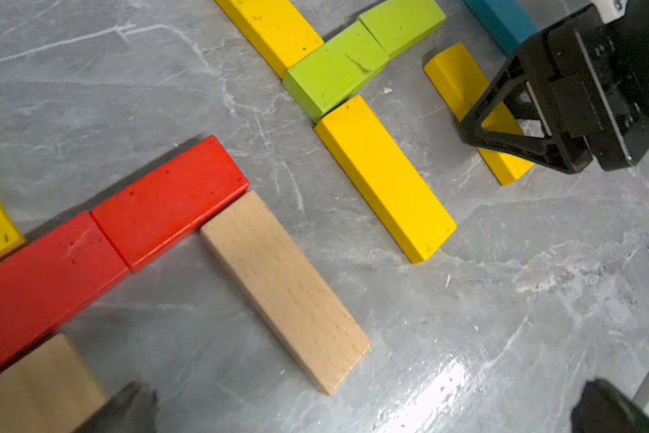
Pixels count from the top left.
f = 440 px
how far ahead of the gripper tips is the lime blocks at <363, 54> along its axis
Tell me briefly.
Roughly 19.4 cm.

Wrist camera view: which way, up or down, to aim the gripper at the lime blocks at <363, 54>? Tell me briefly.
Camera frame says up.

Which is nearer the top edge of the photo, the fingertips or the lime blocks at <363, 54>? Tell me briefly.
The lime blocks at <363, 54> is closer to the top edge than the fingertips.

